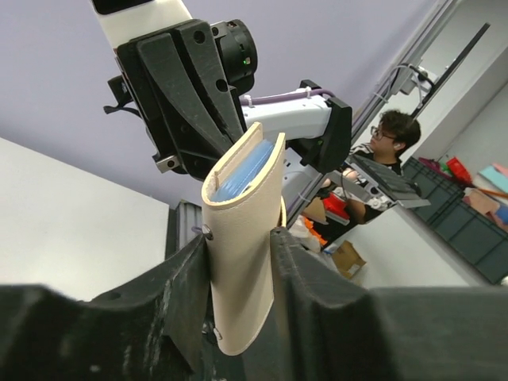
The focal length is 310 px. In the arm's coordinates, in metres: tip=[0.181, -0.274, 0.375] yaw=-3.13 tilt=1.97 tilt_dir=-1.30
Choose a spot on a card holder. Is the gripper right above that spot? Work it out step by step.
Card holder: at (240, 222)
Going straight down, the gripper lands at: (242, 233)
Error right in the image: about -0.009 m
Error up in the image: about -0.025 m (measured parallel to the ground, though from here the point appears above the landing spot)
Image right, in the arm's axes = (cos(yaw), sin(yaw)) = (cos(-3.13), sin(-3.13)) = (-1.000, -0.012)
Image up, in the arm's axes = (-sin(yaw), cos(yaw)) = (0.012, -1.000)
Move = error right * image right + error up * image up = -0.009 * (-1.000, -0.012) + (-0.025) * (0.012, -1.000) = (0.009, 0.025) m
New position = tip + move = (0.181, -0.274) + (0.009, 0.025) = (0.190, -0.249) m
Length of the move = sqrt(0.009^2 + 0.025^2) = 0.027 m
Lined up (within 0.02 m)? 0.027 >= 0.02, so no
